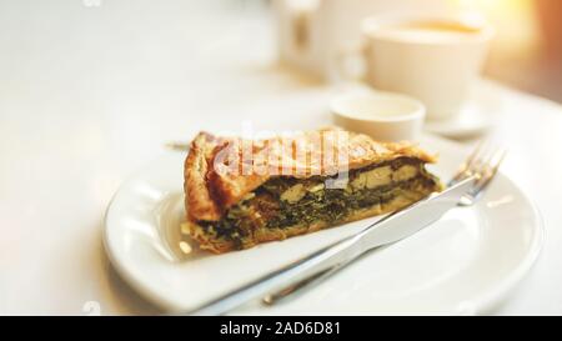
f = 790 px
Compute the real length of the slice of spinach pie. Answer in centimeters.
=> 14.8 cm.
Quick one: is the small white cup located at <426, 59> under 19 cm wide? True or false?
=> True.
How long is the white ceramic plate located at <362, 286> in reality, in centimeters?
=> 23.0 cm.
Which is farther out, the small white cup located at <426, 59> or the white ceramic plate located at <362, 286>?
=> The small white cup.
